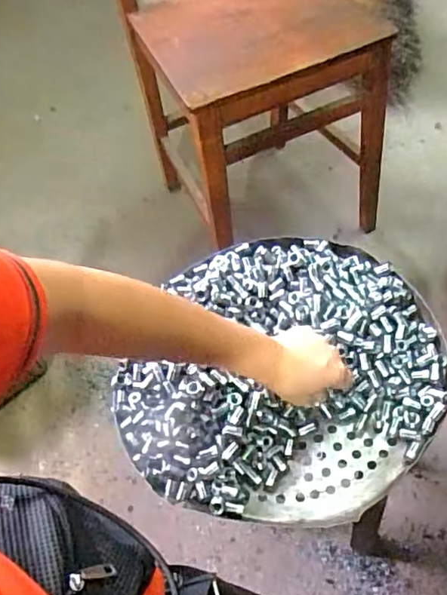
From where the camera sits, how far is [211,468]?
0.577m

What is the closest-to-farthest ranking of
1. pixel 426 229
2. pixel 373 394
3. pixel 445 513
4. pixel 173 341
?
1. pixel 173 341
2. pixel 373 394
3. pixel 445 513
4. pixel 426 229

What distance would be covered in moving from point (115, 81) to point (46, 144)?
33.1cm

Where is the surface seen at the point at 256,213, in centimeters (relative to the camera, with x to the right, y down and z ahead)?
(9.4, -20.0, 147.7)

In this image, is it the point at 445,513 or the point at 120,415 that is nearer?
the point at 120,415

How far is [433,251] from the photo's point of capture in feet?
4.254

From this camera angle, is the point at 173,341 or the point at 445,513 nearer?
the point at 173,341

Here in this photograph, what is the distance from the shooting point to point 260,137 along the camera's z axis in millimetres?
1024

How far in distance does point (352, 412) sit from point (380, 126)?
2.410ft

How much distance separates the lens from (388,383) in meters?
0.615

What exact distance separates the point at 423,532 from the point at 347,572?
148 mm

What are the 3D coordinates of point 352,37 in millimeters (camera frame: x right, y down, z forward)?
(221, -419, 978)

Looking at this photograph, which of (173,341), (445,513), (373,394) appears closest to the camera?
(173,341)

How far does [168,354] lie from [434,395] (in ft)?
1.031

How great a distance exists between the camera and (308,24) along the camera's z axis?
3.404 ft

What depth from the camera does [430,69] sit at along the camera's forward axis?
1.654m

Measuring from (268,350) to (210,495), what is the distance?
179mm

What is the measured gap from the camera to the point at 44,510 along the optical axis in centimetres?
42.4

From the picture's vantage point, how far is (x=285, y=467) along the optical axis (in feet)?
1.958

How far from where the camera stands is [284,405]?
2.055 feet

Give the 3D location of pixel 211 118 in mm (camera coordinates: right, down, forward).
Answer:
(-12, -272, 940)

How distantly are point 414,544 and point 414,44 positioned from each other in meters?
1.324

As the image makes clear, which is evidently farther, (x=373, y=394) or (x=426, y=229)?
(x=426, y=229)
